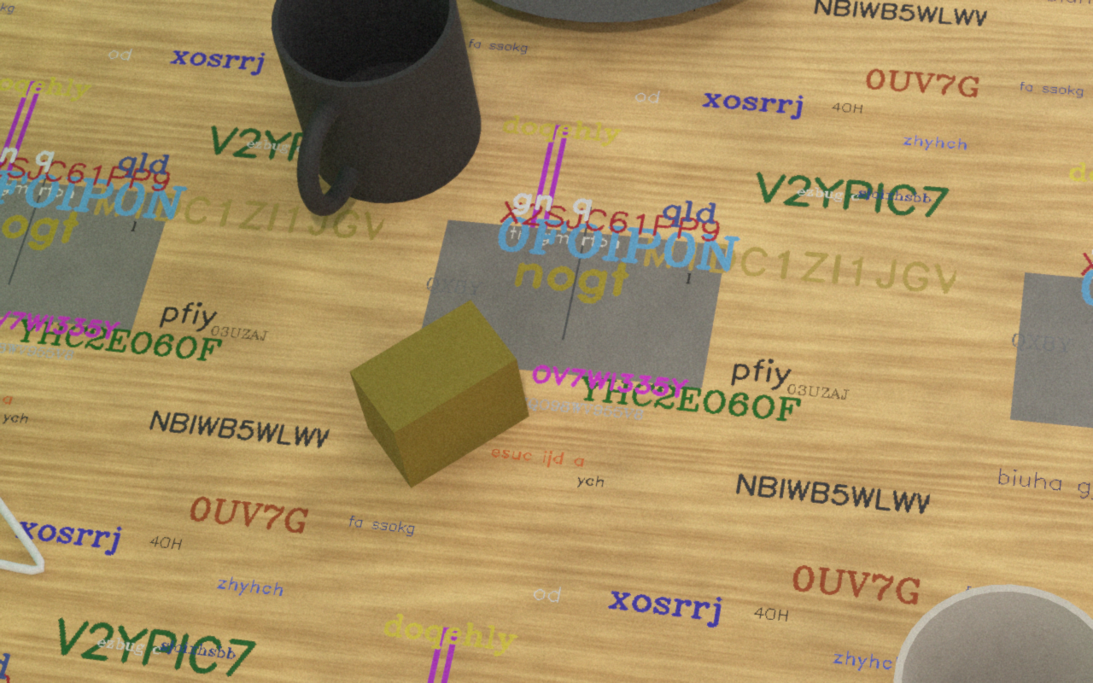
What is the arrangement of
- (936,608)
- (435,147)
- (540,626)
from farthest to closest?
1. (435,147)
2. (540,626)
3. (936,608)

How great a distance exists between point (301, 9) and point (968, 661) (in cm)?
43.6

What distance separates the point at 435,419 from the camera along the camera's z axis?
1.084 m

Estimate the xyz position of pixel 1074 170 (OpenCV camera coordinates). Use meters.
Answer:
(0.244, -0.079, 1.166)

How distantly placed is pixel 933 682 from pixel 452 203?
0.345 m

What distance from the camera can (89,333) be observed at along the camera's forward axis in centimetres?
117.6

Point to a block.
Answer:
(441,393)

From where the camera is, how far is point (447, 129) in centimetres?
117.2

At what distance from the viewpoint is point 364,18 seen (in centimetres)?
120.8

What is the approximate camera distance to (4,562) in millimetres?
1111

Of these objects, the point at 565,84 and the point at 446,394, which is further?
the point at 565,84

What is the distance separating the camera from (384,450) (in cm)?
112.4

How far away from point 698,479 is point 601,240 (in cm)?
13.6

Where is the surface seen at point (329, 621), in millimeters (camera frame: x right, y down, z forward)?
(-93, 120, 1083)

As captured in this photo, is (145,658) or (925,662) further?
(145,658)

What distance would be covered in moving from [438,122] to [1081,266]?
30.0 cm

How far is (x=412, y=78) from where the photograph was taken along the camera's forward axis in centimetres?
112.8

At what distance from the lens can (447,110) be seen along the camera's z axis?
116.3 centimetres
